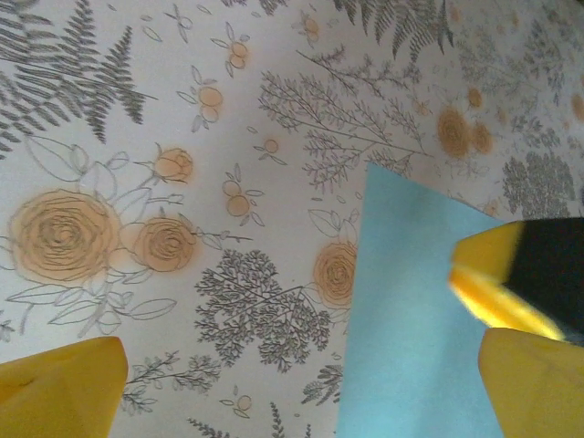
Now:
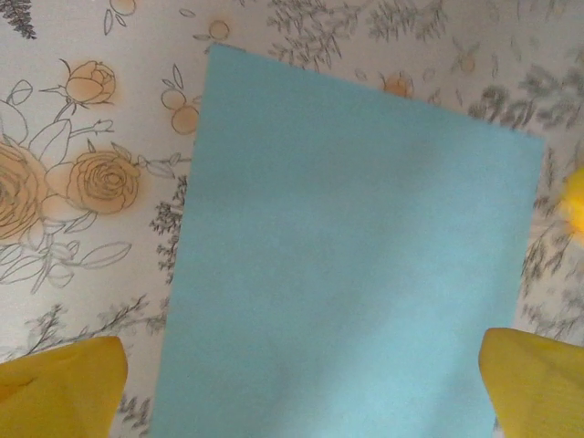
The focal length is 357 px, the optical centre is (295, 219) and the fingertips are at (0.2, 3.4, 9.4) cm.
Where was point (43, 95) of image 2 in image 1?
[135, 166]
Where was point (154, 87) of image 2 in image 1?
[219, 176]
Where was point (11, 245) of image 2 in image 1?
[73, 288]
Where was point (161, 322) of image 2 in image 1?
[186, 379]
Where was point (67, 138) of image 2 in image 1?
[145, 202]
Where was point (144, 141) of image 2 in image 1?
[204, 216]
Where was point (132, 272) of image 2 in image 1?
[171, 328]
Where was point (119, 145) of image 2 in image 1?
[184, 216]
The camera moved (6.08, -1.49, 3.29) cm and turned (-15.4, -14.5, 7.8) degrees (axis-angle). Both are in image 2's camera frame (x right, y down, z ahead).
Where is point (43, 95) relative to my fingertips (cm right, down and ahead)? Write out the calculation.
Same point in image 1: (135, 166)
Lens distortion: small
Corrected for the turn = (135, 166) rotated by (15.4, 14.5, -7.8) degrees = (215, 87)
Disparity in x = 215 − 43 = 172 px
Pixels from centre = 215 − 295 = -80 px
Depth = (focal length × move right − pixels from centre × move ahead) / disparity = (357 × 6.08 − (-80) × 3.29) / 172 = (2170.56 − (-263.2)) / 172 = 2433.76 / 172 = 14.1 cm
Right of the camera ≈ -10.1 cm
Down from the camera ≈ -5.0 cm
From the fingertips = (right, down, depth) − fingertips = (-10.1, -5.0, 14.1) − (0.2, 3.4, 9.4) = (-10.3, -8.4, 4.7) cm
Between the fingers? no
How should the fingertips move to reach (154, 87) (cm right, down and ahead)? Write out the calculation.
Same point in image 1: (219, 176)
Lens distortion: small
Corrected for the turn = (219, 176) rotated by (15.4, 14.5, -7.8) degrees = (297, 80)
Disparity in x = 297 − 154 = 143 px
Pixels from centre = 297 − 295 = 2 px
Depth = (focal length × move right − pixels from centre × move ahead) / disparity = (357 × 6.08 − 2 × 3.29) / 143 = (2170.56 − 6.58) / 143 = 2163.98 / 143 = 15.1 cm
Right of the camera = (x − centre x) × depth / focal length = (154 − 295) × 15.1 / 357 = -6.0 cm
Down from the camera = (y − centre y) × depth / focal length = (87 − 219) × 15.1 / 357 = -5.6 cm
From the fingertips = (right, down, depth) − fingertips = (-6.0, -5.6, 15.1) − (0.2, 3.4, 9.4) = (-6.2, -9.0, 5.7) cm
Between the fingers? no
